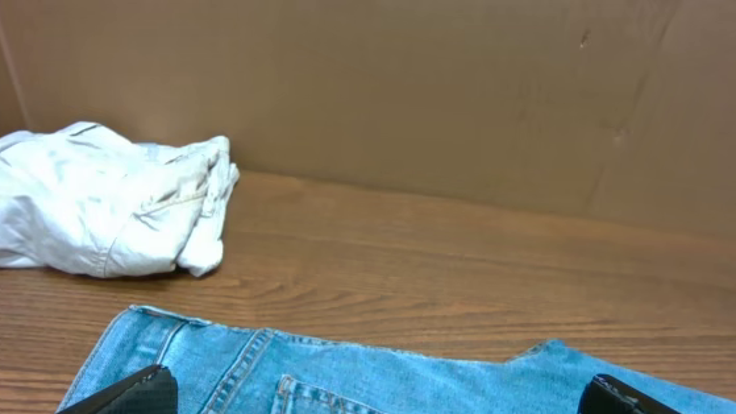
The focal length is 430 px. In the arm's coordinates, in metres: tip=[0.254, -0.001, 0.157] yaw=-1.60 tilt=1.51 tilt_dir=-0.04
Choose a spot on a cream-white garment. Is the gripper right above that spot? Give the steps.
Cream-white garment: pixel (88, 203)
Going straight down, the gripper lands: below the image
Error right in the image ≈ -0.234 m
Error up in the image ≈ 0.262 m
Image right, in the arm's axes = (cos(yaw), sin(yaw)) = (cos(-1.60), sin(-1.60)) = (-0.029, -1.000)
Image up, in the arm's axes = (-sin(yaw), cos(yaw)) = (1.000, -0.029)
Move = error right × image right + error up × image up = -0.234 × (-0.029, -1.000) + 0.262 × (1.000, -0.029) = (0.269, 0.226) m
New position = tip + move = (0.254, -0.001) + (0.269, 0.226) = (0.523, 0.225) m
Length of the move = √(0.269² + 0.226²) = 0.351 m
Lined up (within 0.02 m)? 0.351 ≥ 0.02, so no
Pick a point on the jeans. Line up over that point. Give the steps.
Jeans: pixel (299, 404)
Going straight down, the gripper lands: below the image
Error right in the image ≈ -0.026 m
Error up in the image ≈ 0.117 m
Image right, in the arm's axes = (cos(yaw), sin(yaw)) = (cos(-1.60), sin(-1.60)) = (-0.029, -1.000)
Image up, in the arm's axes = (-sin(yaw), cos(yaw)) = (1.000, -0.029)
Move = error right × image right + error up × image up = -0.026 × (-0.029, -1.000) + 0.117 × (1.000, -0.029) = (0.118, 0.023) m
New position = tip + move = (0.254, -0.001) + (0.118, 0.023) = (0.372, 0.022) m
Length of the move = √(0.118² + 0.023²) = 0.120 m
Already lined up (within 0.02 m)? 0.120 ≥ 0.02, so no
